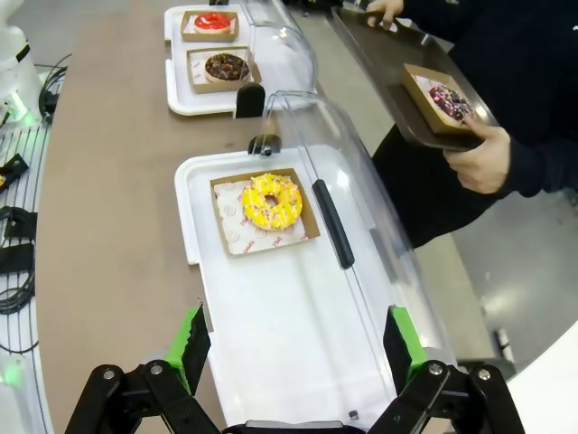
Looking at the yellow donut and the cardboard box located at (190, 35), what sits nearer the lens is the yellow donut.
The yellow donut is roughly 0.092 m across.
